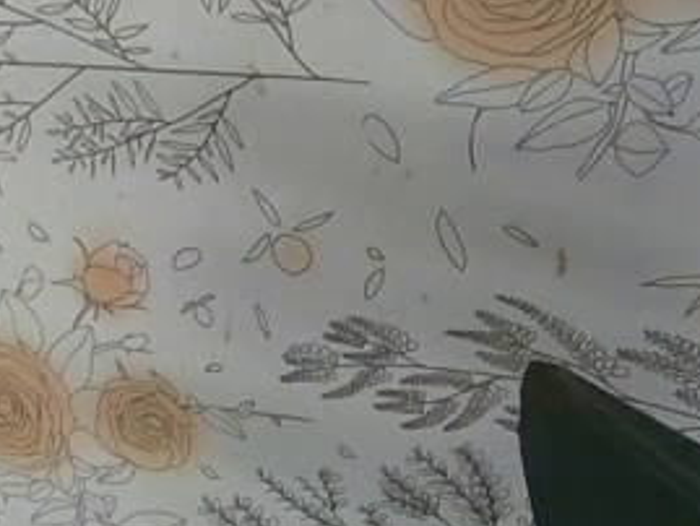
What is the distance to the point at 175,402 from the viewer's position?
9.63 inches

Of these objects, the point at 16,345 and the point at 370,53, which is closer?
the point at 370,53

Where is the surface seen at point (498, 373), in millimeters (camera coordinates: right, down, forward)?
(30, 23, 215)

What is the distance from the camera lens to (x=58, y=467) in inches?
10.47

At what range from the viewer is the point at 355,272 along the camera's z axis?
21.6 centimetres

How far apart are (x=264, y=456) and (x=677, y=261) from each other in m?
0.104

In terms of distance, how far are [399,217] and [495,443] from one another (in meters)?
0.053

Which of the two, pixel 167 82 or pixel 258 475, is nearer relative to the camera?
pixel 167 82

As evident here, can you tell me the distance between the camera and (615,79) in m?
0.185

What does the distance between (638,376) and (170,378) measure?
106 mm

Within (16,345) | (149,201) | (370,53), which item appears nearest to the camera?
(370,53)

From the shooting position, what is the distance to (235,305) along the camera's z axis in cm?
22.9

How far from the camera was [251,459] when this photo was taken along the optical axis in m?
0.244

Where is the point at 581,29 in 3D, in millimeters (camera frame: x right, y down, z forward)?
(40, -41, 184)

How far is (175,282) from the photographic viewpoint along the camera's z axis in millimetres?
231

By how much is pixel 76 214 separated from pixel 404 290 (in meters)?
0.079

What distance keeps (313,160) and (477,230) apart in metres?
0.036

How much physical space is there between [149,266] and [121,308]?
0.015 meters

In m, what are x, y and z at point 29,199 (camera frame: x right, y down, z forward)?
(-0.076, -0.015, 0.235)

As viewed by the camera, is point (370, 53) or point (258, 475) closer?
point (370, 53)

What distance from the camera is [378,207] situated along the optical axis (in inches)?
8.22

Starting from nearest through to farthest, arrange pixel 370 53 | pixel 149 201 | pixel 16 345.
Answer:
pixel 370 53
pixel 149 201
pixel 16 345

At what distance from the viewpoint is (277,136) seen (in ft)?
0.688
